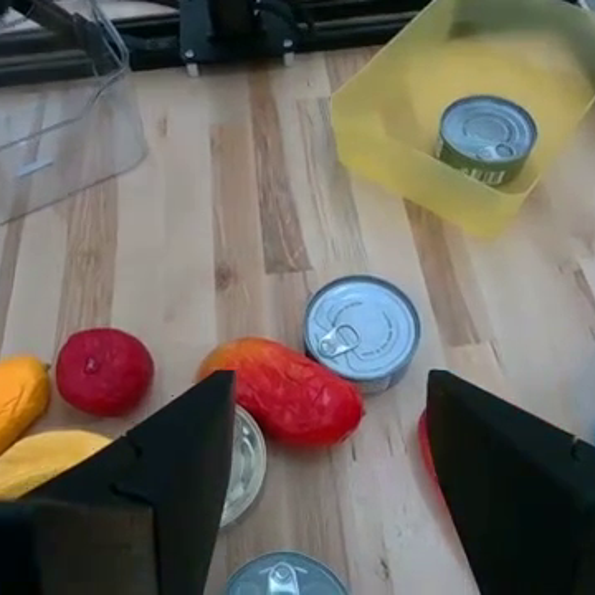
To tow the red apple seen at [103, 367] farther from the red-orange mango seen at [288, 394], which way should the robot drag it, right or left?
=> Left.
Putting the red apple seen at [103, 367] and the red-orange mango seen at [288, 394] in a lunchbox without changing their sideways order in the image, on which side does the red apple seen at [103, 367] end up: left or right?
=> Left.
